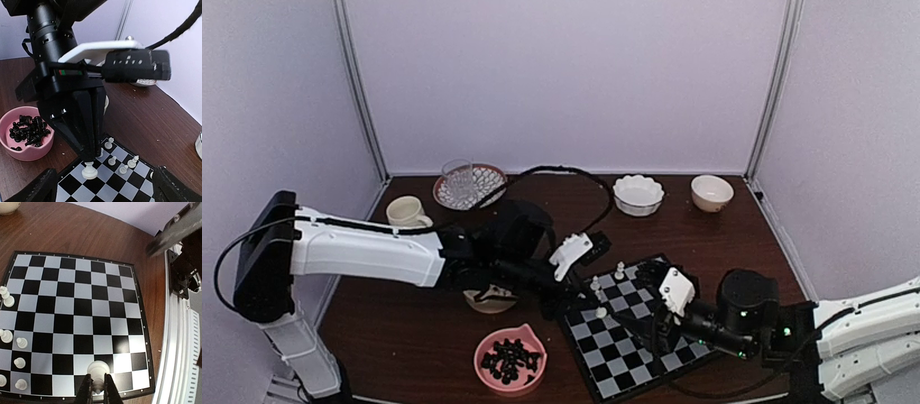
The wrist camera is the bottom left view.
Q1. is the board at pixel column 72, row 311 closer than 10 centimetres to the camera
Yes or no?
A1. no

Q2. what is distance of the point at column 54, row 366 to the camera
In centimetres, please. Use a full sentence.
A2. The distance between the lens and the point at column 54, row 366 is 18.2 centimetres.

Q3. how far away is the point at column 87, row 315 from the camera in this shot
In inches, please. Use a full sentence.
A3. The point at column 87, row 315 has a depth from the camera of 9.2 inches.

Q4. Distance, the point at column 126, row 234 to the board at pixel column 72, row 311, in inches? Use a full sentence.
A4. The point at column 126, row 234 and the board at pixel column 72, row 311 are 12.8 inches apart.

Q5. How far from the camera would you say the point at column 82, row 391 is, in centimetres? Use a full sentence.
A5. Looking through the camera, the point at column 82, row 391 is about 6.8 centimetres away.

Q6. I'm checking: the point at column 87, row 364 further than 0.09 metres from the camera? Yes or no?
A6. yes

